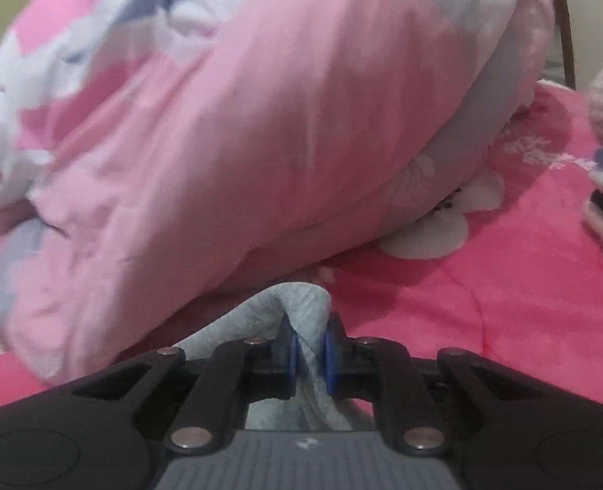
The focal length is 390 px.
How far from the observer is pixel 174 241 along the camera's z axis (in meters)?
0.23

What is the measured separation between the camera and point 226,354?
9.0cm

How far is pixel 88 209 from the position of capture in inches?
13.03

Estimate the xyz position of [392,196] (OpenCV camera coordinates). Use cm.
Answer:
(7.3, -3.9, 31.2)

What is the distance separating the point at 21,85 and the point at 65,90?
0.319 feet

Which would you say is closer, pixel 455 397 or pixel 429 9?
pixel 455 397

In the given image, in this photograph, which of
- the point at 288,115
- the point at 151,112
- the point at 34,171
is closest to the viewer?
the point at 288,115

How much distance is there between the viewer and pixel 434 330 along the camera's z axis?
11.12 inches

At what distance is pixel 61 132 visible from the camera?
41.2 cm

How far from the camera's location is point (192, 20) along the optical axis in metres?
0.34

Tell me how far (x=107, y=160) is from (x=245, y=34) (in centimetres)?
19.4

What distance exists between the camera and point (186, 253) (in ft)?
0.80

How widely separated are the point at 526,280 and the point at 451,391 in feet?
0.85

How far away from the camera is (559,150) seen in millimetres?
424

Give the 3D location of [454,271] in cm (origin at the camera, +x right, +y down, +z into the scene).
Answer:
(13.1, 2.3, 32.3)

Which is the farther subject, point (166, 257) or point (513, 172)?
point (513, 172)

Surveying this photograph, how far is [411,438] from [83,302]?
0.31 m

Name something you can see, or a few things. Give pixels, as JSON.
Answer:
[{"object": "grey cloth", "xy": [301, 311]}]
